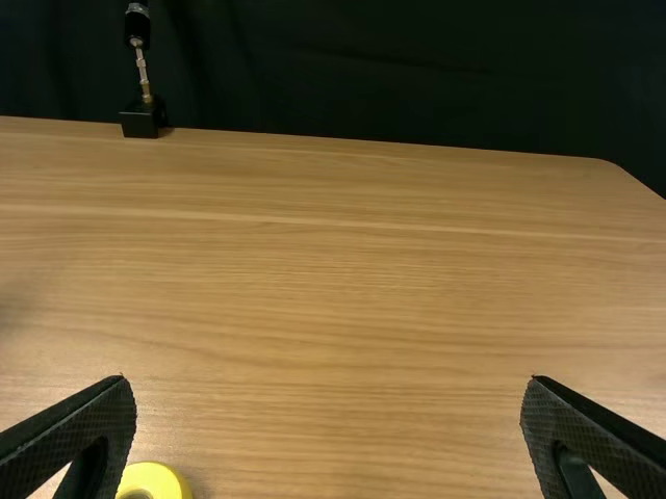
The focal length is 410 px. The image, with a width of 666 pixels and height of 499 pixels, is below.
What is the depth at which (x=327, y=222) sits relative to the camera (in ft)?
1.369

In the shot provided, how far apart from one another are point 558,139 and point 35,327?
29.66 inches

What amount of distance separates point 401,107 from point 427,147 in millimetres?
109

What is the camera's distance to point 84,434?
77 mm

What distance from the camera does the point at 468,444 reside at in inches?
9.32

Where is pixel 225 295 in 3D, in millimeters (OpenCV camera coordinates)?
(-80, 35, 321)

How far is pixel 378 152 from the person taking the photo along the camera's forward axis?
1.874ft

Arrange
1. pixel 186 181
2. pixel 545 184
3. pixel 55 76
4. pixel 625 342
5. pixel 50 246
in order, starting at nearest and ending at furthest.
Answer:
pixel 625 342
pixel 50 246
pixel 186 181
pixel 545 184
pixel 55 76

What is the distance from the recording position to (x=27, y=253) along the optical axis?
0.344 meters

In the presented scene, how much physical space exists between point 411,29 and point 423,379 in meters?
0.541

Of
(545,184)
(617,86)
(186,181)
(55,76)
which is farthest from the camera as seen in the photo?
(55,76)

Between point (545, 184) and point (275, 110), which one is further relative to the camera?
point (275, 110)

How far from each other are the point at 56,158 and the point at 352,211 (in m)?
0.365

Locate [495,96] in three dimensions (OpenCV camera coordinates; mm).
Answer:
(273, -250, 646)

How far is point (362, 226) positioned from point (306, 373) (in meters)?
0.190

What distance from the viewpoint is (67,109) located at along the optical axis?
27.61 inches

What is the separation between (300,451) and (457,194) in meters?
0.363

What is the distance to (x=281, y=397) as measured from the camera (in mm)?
253

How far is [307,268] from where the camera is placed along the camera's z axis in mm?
355

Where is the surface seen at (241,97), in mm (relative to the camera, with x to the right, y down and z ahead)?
(-143, -261, 680)

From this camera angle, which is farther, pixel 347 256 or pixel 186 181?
pixel 186 181

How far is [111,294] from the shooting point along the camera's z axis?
12.31 inches

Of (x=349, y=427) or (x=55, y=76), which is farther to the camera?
(x=55, y=76)
